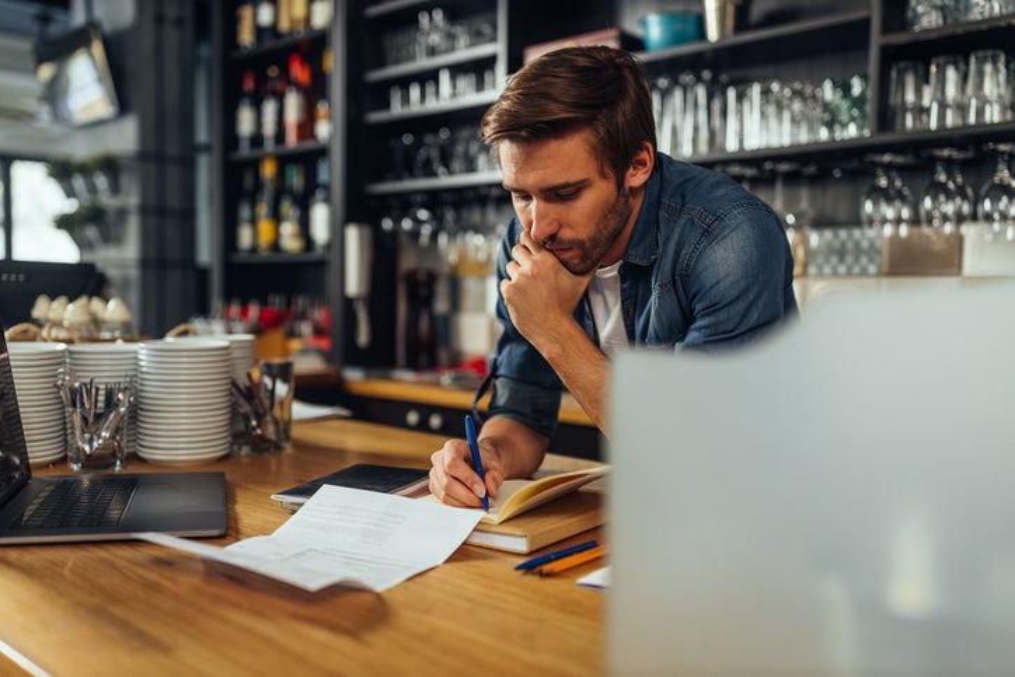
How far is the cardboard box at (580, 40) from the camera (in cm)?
286.5
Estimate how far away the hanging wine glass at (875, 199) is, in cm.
249.8
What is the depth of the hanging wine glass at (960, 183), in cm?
236.9
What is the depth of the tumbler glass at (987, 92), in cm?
224.0
